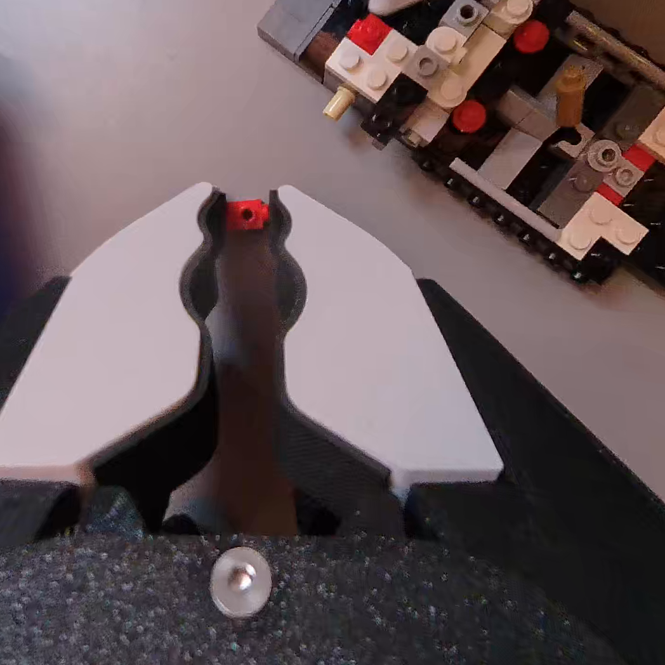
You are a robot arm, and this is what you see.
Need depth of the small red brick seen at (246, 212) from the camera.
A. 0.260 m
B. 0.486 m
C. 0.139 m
C.
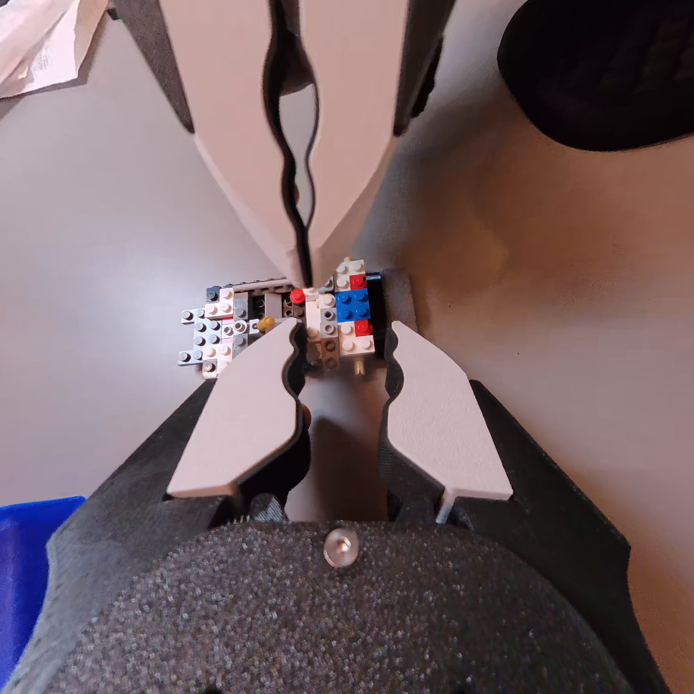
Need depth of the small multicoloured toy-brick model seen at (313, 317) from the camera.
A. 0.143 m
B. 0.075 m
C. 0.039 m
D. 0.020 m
A.
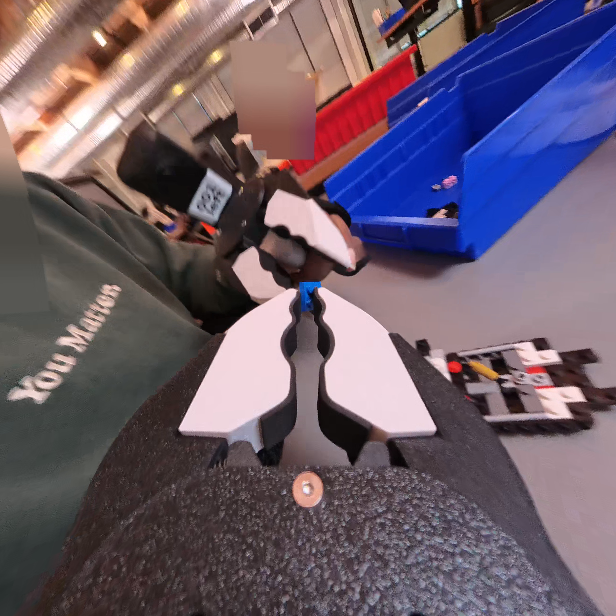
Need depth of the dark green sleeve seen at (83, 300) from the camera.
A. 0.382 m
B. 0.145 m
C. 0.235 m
C.
